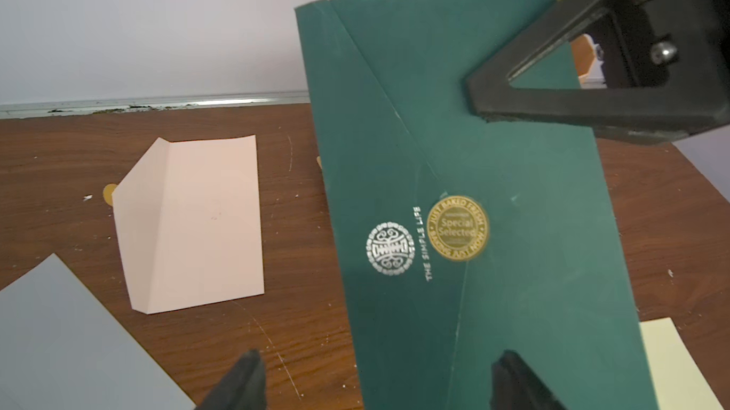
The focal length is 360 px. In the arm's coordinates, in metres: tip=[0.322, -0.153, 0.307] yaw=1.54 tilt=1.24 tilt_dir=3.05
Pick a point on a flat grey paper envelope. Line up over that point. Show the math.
Flat grey paper envelope: pixel (18, 360)
Going straight down, the gripper lands: below the picture
Gap right in the picture ≈ -0.265 m
Gap up in the picture ≈ 0.067 m
Picture right, in the arm's axes = (cos(yaw), sin(yaw)) = (cos(1.54), sin(1.54)) = (0.031, 1.000)
Picture up, in the arm's axes = (-sin(yaw), cos(yaw)) = (-1.000, 0.031)
Move = gap right × picture right + gap up × picture up = -0.265 × (0.031, 1.000) + 0.067 × (-1.000, 0.031) = (-0.075, -0.263) m
New position = tip + move = (0.322, -0.153) + (-0.075, -0.263) = (0.247, -0.416) m
Length of the move = √((-0.075)² + (-0.263)²) = 0.273 m
Lined up already (within 0.02 m)? 0.273 ≥ 0.02, so no
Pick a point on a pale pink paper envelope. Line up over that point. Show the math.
Pale pink paper envelope: pixel (195, 221)
Going straight down, the gripper lands: below the picture
Gap right in the picture ≈ -0.159 m
Gap up in the picture ≈ 0.205 m
Picture right, in the arm's axes = (cos(yaw), sin(yaw)) = (cos(1.54), sin(1.54)) = (0.031, 1.000)
Picture up, in the arm's axes = (-sin(yaw), cos(yaw)) = (-1.000, 0.031)
Move = gap right × picture right + gap up × picture up = -0.159 × (0.031, 1.000) + 0.205 × (-1.000, 0.031) = (-0.210, -0.153) m
New position = tip + move = (0.322, -0.153) + (-0.210, -0.153) = (0.112, -0.306) m
Length of the move = √((-0.210)² + (-0.153)²) = 0.260 m
Lined up already (within 0.02 m)? 0.260 ≥ 0.02, so no
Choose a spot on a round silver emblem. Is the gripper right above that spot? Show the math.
Round silver emblem: pixel (390, 248)
Going straight down, the gripper lands: below the picture
Gap right in the picture ≈ 0.011 m
Gap up in the picture ≈ 0.049 m
Picture right, in the arm's axes = (cos(yaw), sin(yaw)) = (cos(1.54), sin(1.54)) = (0.031, 1.000)
Picture up, in the arm's axes = (-sin(yaw), cos(yaw)) = (-1.000, 0.031)
Move = gap right × picture right + gap up × picture up = 0.011 × (0.031, 1.000) + 0.049 × (-1.000, 0.031) = (-0.049, 0.013) m
New position = tip + move = (0.322, -0.153) + (-0.049, 0.013) = (0.273, -0.140) m
Length of the move = √((-0.049)² + 0.013²) = 0.051 m
Lined up (within 0.02 m)? 0.051 ≥ 0.02, so no
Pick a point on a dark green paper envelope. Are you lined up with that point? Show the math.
Dark green paper envelope: pixel (473, 305)
Going straight down, the gripper lands: below the picture
Gap right in the picture ≈ 0.047 m
Gap up in the picture ≈ 0.031 m
Picture right, in the arm's axes = (cos(yaw), sin(yaw)) = (cos(1.54), sin(1.54)) = (0.031, 1.000)
Picture up, in the arm's axes = (-sin(yaw), cos(yaw)) = (-1.000, 0.031)
Move = gap right × picture right + gap up × picture up = 0.047 × (0.031, 1.000) + 0.031 × (-1.000, 0.031) = (-0.030, 0.048) m
New position = tip + move = (0.322, -0.153) + (-0.030, 0.048) = (0.292, -0.105) m
Length of the move = √((-0.030)² + 0.048²) = 0.057 m
Lined up (within 0.02 m)? 0.057 ≥ 0.02, so no
